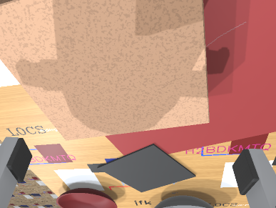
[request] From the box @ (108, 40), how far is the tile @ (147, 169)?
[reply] about 22.8 cm
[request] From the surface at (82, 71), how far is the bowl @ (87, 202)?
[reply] about 34.0 cm
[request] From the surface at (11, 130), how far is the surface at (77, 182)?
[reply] about 15.0 cm
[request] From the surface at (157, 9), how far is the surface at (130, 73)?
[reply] about 4.9 cm
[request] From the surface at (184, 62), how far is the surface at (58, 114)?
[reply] about 11.7 cm
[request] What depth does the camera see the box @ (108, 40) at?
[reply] about 14.9 cm
